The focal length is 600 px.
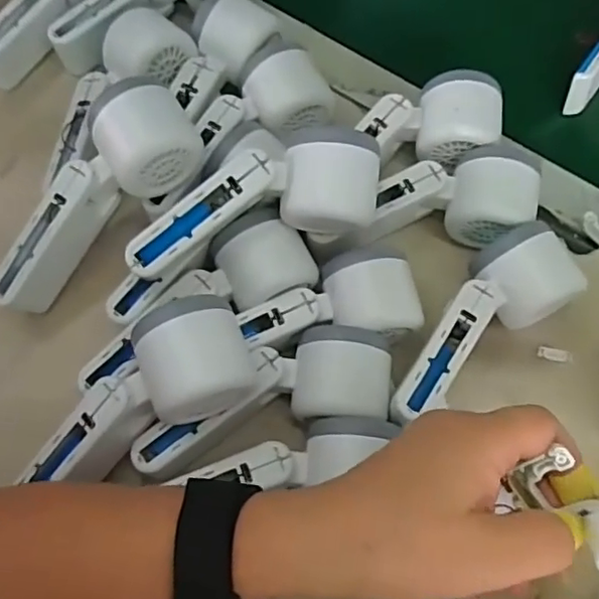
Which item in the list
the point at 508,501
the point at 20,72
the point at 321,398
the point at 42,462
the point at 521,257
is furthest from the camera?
the point at 20,72

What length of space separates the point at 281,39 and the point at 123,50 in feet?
0.39

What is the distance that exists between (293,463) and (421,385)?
88mm

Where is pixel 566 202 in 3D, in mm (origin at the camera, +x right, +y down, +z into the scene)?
(199, -73, 464)

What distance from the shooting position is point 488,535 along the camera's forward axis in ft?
0.75

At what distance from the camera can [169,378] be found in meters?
0.30

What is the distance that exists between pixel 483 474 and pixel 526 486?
0.04 meters

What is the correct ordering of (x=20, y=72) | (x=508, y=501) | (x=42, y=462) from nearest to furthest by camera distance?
(x=508, y=501)
(x=42, y=462)
(x=20, y=72)

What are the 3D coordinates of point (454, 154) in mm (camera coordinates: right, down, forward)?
(109, -103, 434)

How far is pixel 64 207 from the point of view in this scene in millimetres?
360

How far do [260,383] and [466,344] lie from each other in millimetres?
128

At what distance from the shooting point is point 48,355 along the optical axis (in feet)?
1.31

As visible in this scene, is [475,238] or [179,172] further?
[475,238]

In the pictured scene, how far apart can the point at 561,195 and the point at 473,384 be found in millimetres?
163

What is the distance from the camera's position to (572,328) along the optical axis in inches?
16.73

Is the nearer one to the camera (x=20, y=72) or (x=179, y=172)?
(x=179, y=172)

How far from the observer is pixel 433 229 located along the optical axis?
17.87 inches

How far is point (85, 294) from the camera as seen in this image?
0.41 metres

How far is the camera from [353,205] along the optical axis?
37.2 cm

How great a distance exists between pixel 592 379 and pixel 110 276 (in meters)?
0.34

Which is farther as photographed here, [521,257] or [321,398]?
[521,257]

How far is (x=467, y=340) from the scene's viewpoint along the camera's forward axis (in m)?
0.38

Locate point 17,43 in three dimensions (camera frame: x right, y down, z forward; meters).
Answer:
(-0.208, -0.189, 0.432)
